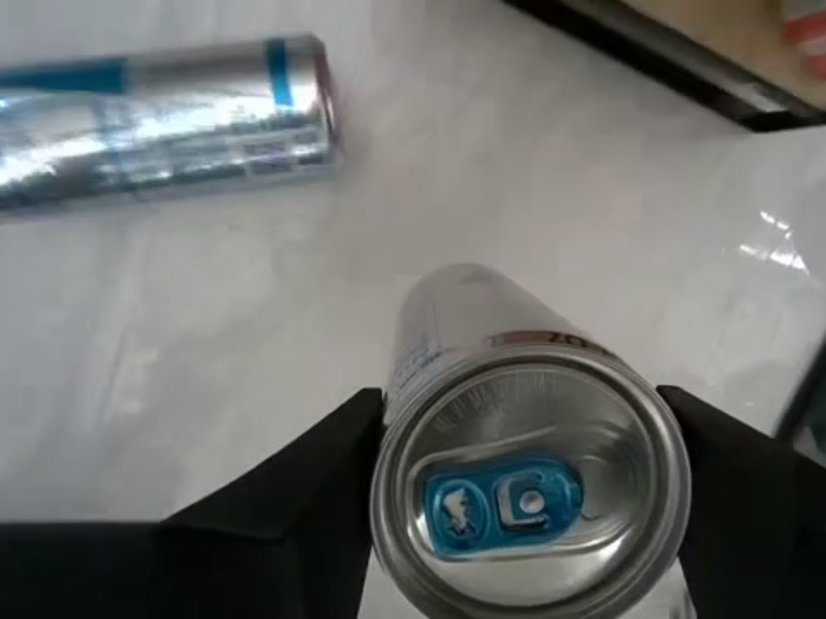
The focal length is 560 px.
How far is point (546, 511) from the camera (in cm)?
8.6
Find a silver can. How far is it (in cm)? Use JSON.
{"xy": [530, 478], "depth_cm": 8.6}
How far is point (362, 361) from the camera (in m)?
0.274
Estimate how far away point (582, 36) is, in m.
0.255
